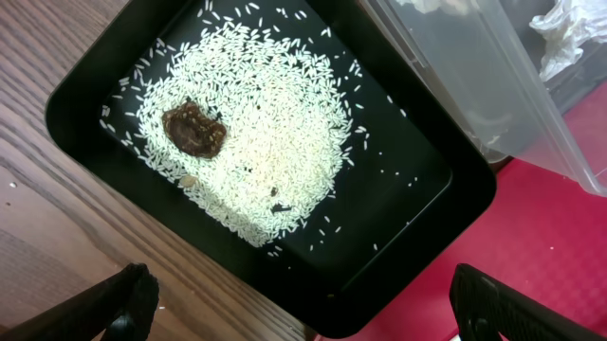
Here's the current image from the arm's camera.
Input: How far away does point (402, 162) sit from the point where this was shot?
Output: 0.26 metres
Input: Can you tell how far point (405, 25) is from the camera?
Output: 0.22 metres
Input: what depth is point (341, 65) at
Output: 0.23 metres
